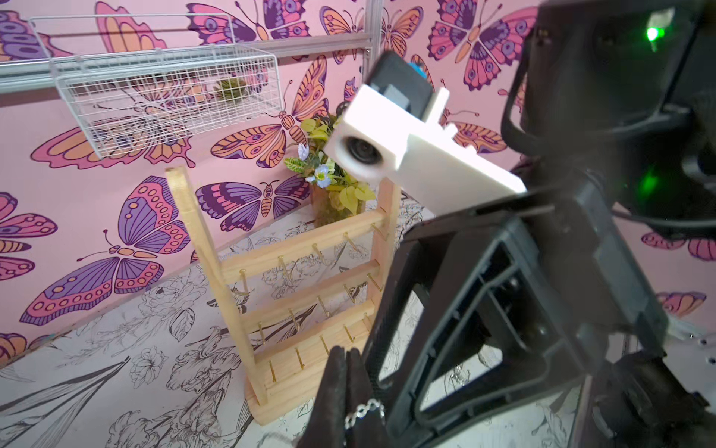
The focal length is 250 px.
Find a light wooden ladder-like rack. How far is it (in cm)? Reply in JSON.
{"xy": [284, 372], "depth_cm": 36.1}
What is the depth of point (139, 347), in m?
0.457
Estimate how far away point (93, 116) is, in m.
0.405
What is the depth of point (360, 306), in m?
0.421
